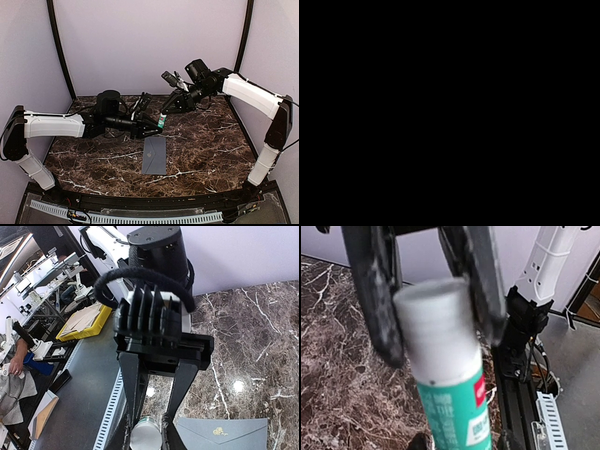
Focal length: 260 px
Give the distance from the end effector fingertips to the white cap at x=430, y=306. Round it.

about 0.07 metres

